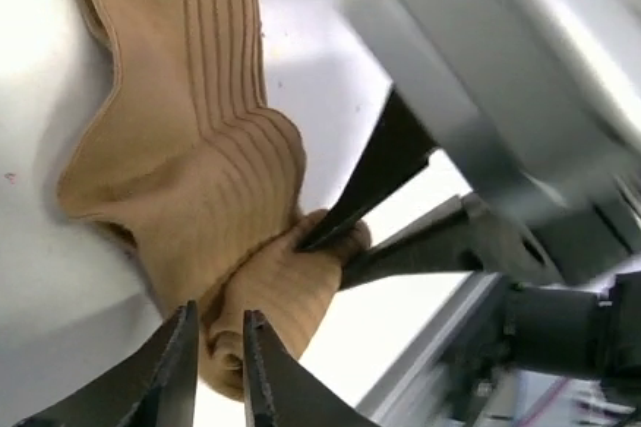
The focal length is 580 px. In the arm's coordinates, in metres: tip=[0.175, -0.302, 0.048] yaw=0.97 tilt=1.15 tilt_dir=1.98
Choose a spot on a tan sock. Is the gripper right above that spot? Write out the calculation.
Tan sock: pixel (183, 167)
Where the gripper would land: (124, 309)
Offset right in the image: about 0.006 m
Offset up in the image: about 0.042 m
Image right, in the arm's axes = (cos(yaw), sin(yaw)) = (cos(0.97), sin(0.97)) = (0.565, 0.825)
Image up, in the arm's axes = (-sin(yaw), cos(yaw)) = (-0.825, 0.565)
Move = offset right * image right + offset up * image up = 0.006 * (0.565, 0.825) + 0.042 * (-0.825, 0.565) = (-0.031, 0.029) m
New position = tip + move = (0.175, -0.302) + (-0.031, 0.029) = (0.144, -0.273) m
Length of the move = sqrt((-0.031)^2 + 0.029^2) = 0.042 m
Lined up (within 0.02 m)? 0.042 >= 0.02, so no
